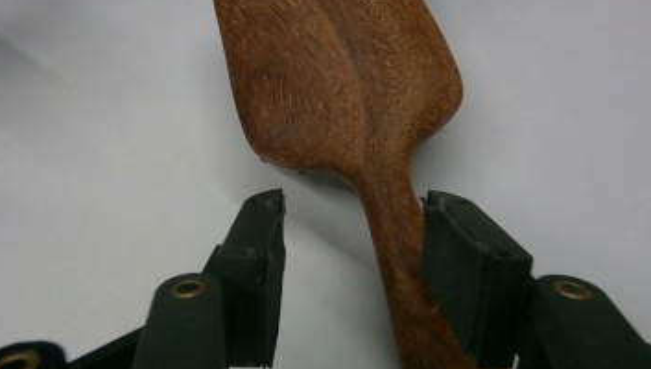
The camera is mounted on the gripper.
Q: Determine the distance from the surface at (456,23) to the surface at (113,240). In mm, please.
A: 190 millimeters
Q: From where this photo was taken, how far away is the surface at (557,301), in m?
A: 0.063 meters
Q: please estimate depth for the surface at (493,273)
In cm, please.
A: 6.9 centimeters
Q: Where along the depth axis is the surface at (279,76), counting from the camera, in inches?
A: 5.6 inches
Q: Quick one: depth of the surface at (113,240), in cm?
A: 16.3 centimeters
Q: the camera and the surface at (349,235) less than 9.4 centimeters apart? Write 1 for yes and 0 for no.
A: 0
